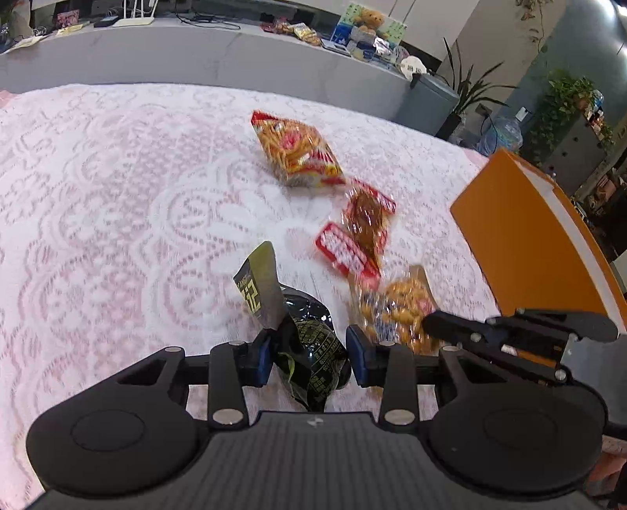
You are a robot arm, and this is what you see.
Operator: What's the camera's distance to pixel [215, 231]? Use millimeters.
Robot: 216 mm
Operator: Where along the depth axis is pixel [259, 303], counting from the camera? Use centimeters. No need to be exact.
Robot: 13 cm
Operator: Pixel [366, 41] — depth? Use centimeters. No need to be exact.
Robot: 119 cm
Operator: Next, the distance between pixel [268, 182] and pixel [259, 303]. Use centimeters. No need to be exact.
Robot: 17 cm
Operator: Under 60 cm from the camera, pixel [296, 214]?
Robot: Yes
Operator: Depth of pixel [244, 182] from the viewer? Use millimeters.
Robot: 258 mm
